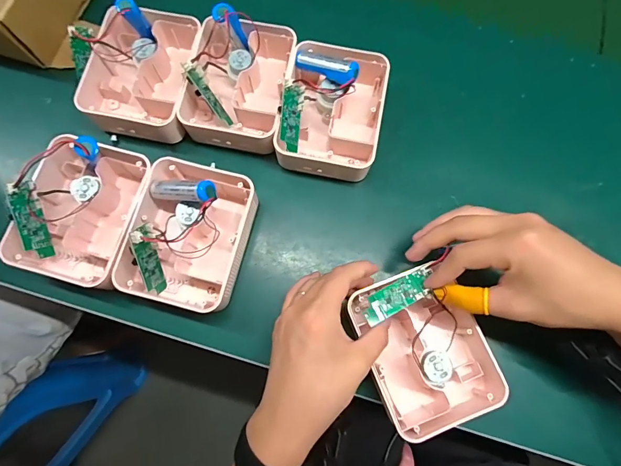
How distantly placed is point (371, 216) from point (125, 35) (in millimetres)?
327

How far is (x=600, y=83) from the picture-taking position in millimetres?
421

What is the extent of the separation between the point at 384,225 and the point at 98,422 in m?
0.86

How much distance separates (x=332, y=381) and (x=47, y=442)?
115.2cm

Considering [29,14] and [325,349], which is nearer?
[325,349]

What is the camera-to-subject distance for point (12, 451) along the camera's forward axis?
93.4cm

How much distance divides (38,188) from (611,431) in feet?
1.83

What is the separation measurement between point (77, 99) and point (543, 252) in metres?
0.42

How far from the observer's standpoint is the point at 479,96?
1.404ft

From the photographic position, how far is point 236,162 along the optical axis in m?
0.38

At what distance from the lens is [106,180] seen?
0.36 metres

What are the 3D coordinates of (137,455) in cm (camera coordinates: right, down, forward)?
(-51.3, 66.1, 109.1)

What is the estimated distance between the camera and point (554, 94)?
417 millimetres

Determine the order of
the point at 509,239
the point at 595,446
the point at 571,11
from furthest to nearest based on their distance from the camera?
the point at 571,11 > the point at 595,446 > the point at 509,239

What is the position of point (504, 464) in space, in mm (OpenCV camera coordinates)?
(217, 259, 412)

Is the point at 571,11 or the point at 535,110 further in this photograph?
the point at 571,11

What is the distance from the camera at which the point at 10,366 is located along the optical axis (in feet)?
1.56

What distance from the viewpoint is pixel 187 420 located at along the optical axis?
1198 mm

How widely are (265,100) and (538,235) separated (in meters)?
0.29

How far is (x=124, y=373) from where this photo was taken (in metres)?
0.89

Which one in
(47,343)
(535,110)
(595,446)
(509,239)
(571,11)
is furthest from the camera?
(47,343)

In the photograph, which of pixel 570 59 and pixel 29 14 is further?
pixel 570 59

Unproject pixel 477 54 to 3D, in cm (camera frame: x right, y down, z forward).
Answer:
(19.6, -20.9, 43.1)
